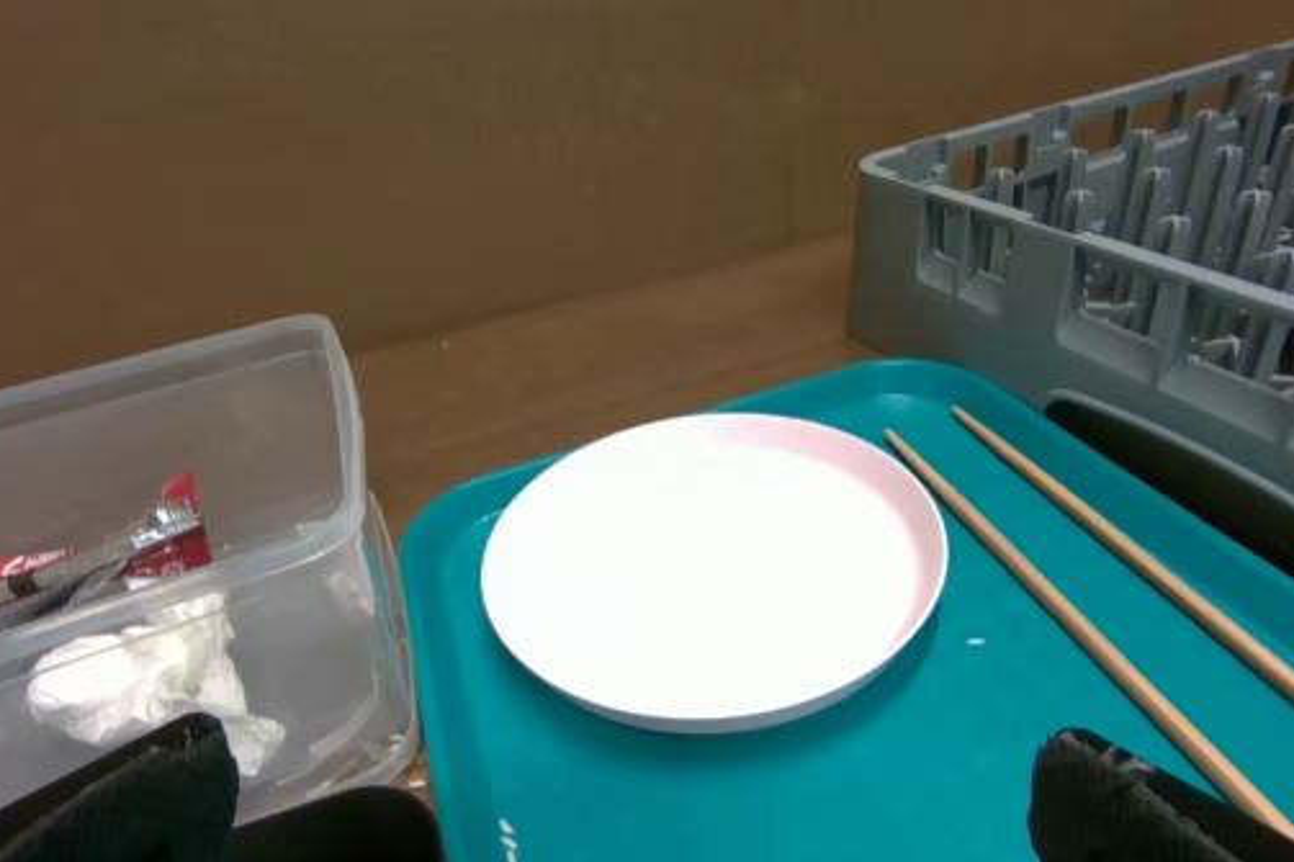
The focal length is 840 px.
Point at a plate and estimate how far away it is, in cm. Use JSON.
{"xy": [719, 557], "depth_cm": 34.9}
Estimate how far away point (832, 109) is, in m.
0.609
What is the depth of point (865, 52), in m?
0.594
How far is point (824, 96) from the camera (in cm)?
60.1
